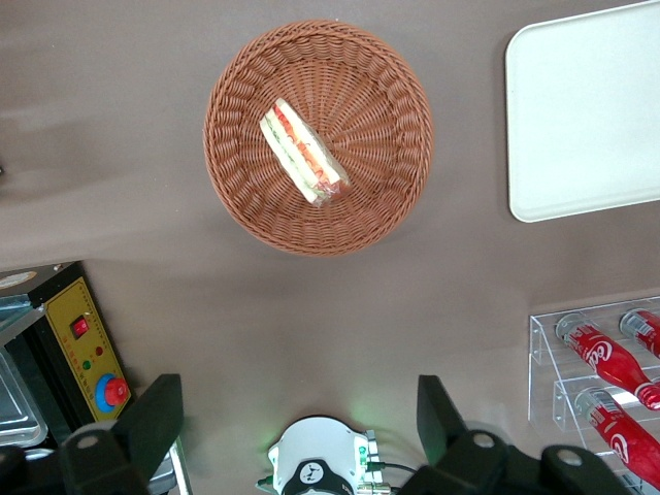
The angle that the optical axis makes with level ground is 70 degrees.
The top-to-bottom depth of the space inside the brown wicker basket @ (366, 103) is 4.6 cm.
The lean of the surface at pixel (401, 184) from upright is 31 degrees.
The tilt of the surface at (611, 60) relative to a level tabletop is 0 degrees.
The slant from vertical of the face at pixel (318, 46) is 26 degrees.
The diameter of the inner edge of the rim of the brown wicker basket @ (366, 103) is 27.5 cm.
